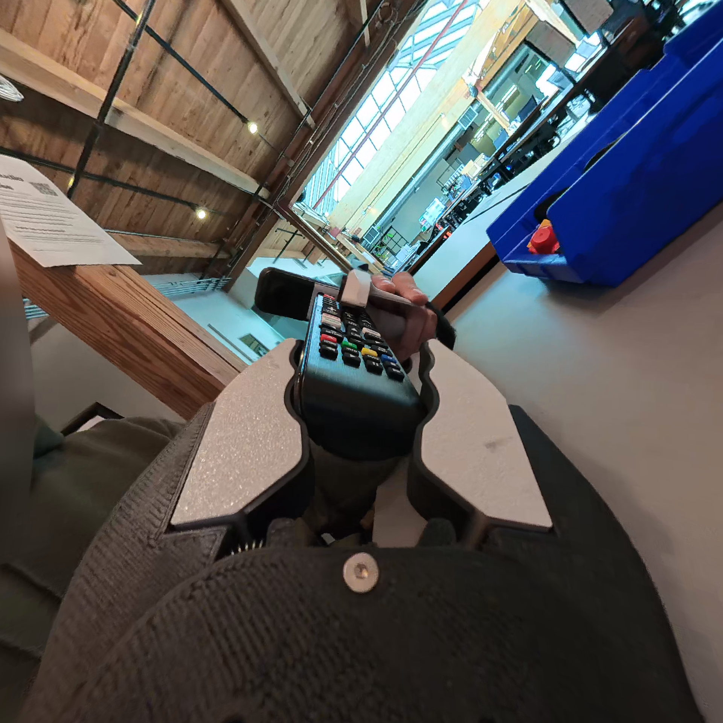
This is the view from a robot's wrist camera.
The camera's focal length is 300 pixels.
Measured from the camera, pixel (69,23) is 1954mm away.
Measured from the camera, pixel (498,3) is 4607mm away.
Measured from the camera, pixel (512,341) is 373mm away.
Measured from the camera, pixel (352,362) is 114mm away.
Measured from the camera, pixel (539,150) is 3249mm away.
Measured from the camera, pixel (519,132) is 3523mm away.
